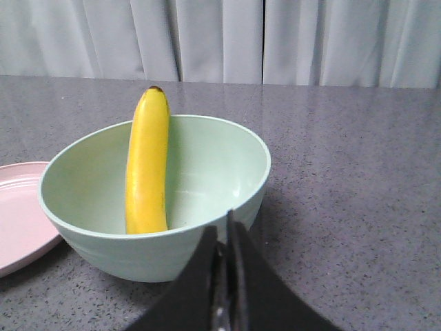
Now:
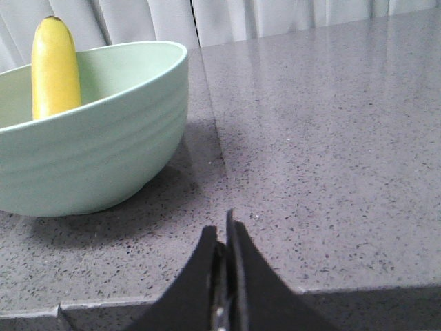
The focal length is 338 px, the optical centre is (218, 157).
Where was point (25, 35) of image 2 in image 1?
[105, 43]
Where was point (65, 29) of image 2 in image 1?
[164, 101]
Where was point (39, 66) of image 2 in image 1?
[139, 133]
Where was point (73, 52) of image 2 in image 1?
[167, 119]
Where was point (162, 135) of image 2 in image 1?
hidden
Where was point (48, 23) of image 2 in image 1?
[152, 94]
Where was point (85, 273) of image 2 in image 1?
out of view
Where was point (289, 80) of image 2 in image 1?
[346, 155]
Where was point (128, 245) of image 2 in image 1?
hidden
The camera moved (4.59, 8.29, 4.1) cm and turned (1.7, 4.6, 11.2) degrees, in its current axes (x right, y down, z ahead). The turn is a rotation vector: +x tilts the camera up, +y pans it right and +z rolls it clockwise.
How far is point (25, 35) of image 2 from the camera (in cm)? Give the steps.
Same point in image 1: (105, 43)
Lens distortion: small
With the camera's turn undone = (105, 43) rotated by (-1.7, -4.6, -11.2) degrees = (55, 78)
Disparity in y = 78 − 35 = 43 px
Pixels from centre = 78 − 157 = -79 px
Depth = (focal length × move down − pixels from centre × move ahead) / disparity = (338 × 8.29 − (-79) × 4.1) / 43 = (2802.02 − (-323.9)) / 43 = 3125.92 / 43 = 72.7 cm
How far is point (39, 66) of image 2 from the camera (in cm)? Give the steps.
Same point in image 1: (139, 133)
Lens distortion: small
With the camera's turn undone = (139, 133) rotated by (-1.7, -4.6, -11.2) degrees = (108, 161)
Disparity in y = 161 − 66 = 95 px
Pixels from centre = 161 − 157 = 4 px
Depth = (focal length × move down − pixels from centre × move ahead) / disparity = (338 × 8.29 − 4 × 4.1) / 95 = (2802.02 − 16.4) / 95 = 2785.62 / 95 = 29.3 cm
